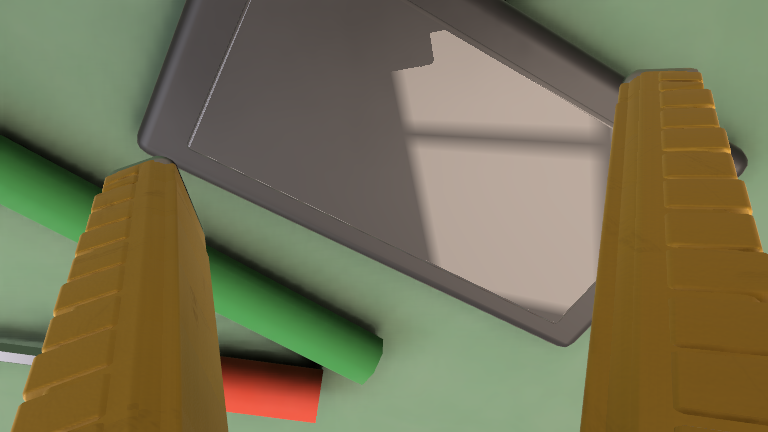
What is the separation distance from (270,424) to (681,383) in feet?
0.999

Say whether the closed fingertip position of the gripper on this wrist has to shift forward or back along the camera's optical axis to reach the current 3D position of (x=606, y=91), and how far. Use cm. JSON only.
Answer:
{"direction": "forward", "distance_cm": 4.7}

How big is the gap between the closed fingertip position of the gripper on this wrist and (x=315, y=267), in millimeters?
122

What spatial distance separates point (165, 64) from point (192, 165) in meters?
0.040

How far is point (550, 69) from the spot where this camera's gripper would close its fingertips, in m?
0.080

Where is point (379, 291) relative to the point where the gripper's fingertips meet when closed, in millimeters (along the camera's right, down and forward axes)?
(-6, 53, 116)

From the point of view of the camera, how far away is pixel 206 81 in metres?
0.216

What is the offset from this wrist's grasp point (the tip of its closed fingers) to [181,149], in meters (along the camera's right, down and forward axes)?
(-0.083, -0.010, 0.063)

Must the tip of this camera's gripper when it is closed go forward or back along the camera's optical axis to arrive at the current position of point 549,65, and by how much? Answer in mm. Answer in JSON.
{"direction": "forward", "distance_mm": 43}

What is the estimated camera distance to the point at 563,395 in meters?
0.317

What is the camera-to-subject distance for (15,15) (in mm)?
219

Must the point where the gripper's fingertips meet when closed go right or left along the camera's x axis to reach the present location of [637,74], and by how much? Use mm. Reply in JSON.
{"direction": "right", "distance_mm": 61}

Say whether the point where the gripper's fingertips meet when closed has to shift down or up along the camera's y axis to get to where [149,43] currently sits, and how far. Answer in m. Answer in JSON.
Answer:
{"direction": "up", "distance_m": 0.050}

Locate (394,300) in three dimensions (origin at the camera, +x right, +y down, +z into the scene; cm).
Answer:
(0.5, 4.1, 28.6)

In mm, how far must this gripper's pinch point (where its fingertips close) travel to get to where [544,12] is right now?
93

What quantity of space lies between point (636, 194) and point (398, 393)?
243 mm

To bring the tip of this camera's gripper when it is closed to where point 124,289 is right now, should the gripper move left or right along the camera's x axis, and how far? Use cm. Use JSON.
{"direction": "left", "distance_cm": 5.1}

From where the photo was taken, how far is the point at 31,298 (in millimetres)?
290

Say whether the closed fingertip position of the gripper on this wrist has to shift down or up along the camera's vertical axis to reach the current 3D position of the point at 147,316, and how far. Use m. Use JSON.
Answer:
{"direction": "down", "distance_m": 0.033}

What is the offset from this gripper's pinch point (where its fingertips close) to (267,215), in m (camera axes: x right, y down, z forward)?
(-0.056, 0.016, 0.095)
